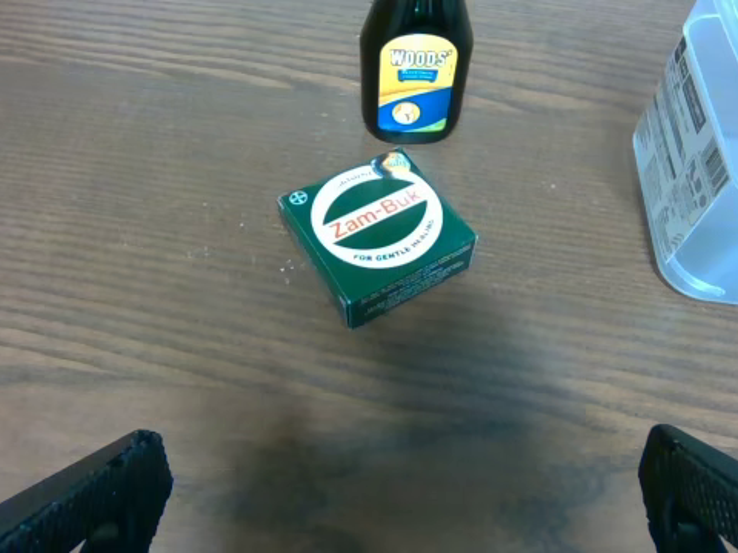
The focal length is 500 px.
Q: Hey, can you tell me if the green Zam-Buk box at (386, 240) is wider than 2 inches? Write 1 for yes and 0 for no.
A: 1
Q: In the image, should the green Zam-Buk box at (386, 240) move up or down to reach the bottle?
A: up
